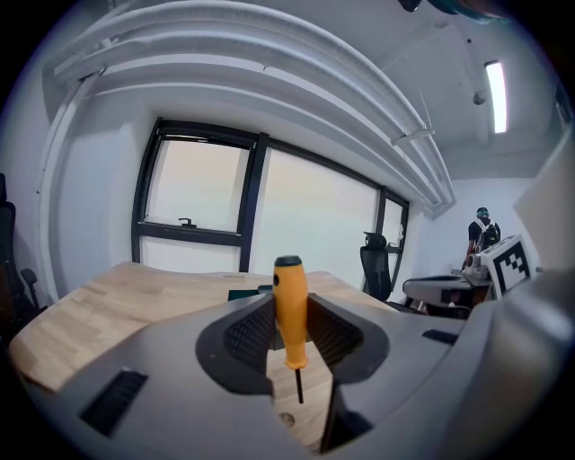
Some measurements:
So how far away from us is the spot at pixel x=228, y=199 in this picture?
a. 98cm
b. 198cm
a

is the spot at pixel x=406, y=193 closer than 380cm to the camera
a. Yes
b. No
a

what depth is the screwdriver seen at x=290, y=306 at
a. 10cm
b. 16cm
a

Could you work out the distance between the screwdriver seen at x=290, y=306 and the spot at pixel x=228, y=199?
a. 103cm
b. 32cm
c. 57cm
a

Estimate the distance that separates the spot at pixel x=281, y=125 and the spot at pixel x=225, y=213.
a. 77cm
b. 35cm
a

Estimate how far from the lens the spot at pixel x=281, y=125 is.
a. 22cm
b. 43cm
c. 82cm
c

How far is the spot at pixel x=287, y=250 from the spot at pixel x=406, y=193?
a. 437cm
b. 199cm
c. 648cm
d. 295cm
b

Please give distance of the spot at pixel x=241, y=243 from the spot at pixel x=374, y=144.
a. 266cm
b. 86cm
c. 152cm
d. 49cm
c

